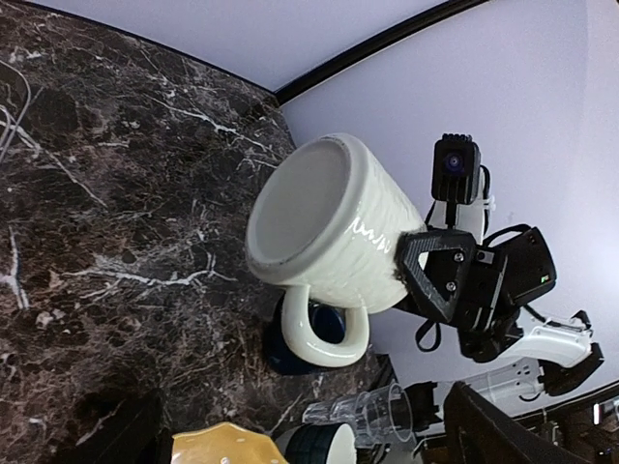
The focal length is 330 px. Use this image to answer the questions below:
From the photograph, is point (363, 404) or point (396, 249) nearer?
point (396, 249)

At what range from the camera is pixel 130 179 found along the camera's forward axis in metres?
0.333

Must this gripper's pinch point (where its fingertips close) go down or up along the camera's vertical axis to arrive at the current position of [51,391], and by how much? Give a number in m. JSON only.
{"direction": "down", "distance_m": 0.070}

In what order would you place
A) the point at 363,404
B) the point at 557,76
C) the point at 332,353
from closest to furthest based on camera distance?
the point at 332,353 < the point at 363,404 < the point at 557,76

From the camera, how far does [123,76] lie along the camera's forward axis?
0.363 meters

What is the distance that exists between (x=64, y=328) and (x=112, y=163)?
0.602ft

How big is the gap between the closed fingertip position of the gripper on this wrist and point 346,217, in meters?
0.094

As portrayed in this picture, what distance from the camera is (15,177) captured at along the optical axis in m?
0.214

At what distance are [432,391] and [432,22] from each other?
2.634 ft

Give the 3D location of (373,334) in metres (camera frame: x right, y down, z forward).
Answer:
(0.178, 0.252, 0.782)

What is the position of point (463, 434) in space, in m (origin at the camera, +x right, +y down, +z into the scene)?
(0.047, 0.059, 0.076)

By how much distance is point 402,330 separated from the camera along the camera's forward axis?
0.752 meters

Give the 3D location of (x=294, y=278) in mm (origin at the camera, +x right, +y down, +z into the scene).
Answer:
(-4, 24, 173)

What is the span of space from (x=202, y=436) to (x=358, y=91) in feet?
2.540

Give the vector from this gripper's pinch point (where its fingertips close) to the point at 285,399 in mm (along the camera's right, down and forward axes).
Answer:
(-24, 175, 325)

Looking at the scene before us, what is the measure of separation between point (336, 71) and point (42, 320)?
0.793 meters

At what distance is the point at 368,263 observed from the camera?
17.6cm

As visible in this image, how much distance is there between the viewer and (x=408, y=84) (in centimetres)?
70.2

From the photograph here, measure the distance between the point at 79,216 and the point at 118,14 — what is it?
346 mm

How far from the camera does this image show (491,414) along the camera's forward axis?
0.068 m

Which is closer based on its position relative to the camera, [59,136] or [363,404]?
[59,136]

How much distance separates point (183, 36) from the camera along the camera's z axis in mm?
487

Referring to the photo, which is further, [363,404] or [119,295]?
[363,404]

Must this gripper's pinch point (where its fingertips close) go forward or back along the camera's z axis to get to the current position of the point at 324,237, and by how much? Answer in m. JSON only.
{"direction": "forward", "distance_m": 0.071}

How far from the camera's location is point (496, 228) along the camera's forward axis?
0.643 meters

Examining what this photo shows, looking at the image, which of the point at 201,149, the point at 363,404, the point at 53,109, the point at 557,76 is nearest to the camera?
the point at 53,109

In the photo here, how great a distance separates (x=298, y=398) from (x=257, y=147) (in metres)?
0.440
